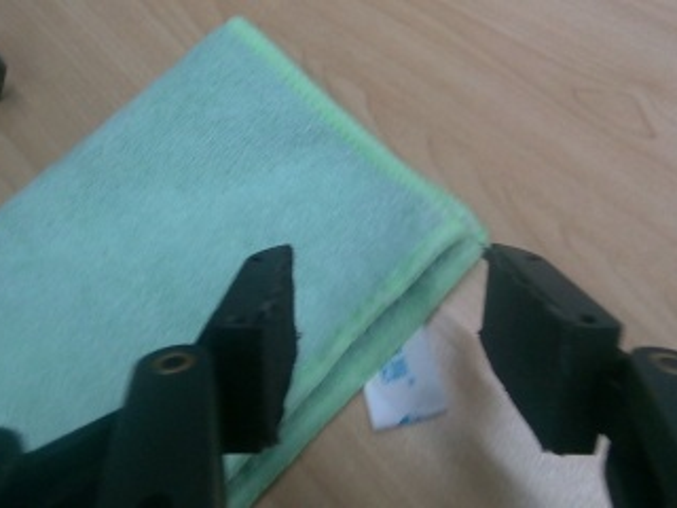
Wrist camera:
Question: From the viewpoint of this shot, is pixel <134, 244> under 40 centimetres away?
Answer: Yep

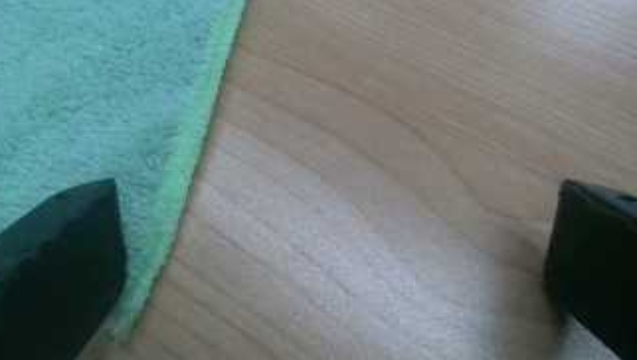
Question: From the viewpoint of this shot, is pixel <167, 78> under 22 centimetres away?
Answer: Yep

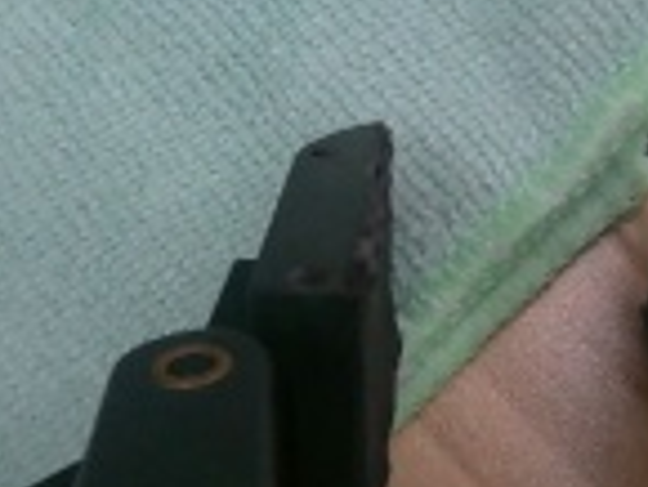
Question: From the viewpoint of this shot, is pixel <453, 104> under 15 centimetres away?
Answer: Yep

